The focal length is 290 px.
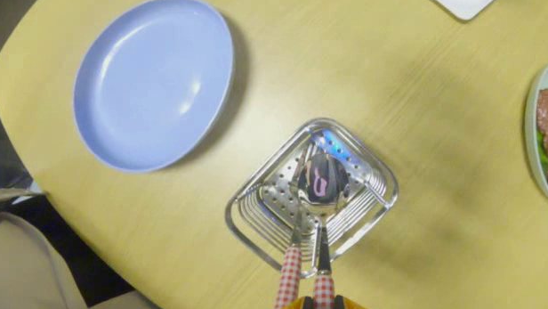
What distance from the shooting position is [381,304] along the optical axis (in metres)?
0.27

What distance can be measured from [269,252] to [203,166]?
12.7 centimetres

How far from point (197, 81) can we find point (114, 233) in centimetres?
24.5

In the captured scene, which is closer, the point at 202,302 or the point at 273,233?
the point at 273,233

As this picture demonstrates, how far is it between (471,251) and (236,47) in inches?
14.45

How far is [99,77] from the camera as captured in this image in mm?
309

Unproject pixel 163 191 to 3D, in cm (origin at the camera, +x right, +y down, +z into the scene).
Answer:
(-12.8, 4.4, 31.6)

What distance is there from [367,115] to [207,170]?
176 millimetres

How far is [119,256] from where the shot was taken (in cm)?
33.6

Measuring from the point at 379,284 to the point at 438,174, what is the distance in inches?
6.01

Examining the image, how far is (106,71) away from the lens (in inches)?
12.22

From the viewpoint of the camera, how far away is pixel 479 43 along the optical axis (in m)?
0.25

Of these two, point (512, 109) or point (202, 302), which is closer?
point (512, 109)

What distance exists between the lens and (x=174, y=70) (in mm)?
299

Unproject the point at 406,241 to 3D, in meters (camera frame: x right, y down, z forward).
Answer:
(0.136, 0.103, 0.268)

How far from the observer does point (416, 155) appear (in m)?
0.27

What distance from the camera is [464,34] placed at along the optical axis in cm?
25.0

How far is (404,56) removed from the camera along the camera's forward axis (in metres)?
0.27

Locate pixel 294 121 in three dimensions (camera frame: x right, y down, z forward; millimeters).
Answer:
(20, -38, 287)

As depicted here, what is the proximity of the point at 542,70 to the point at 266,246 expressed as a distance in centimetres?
40.8
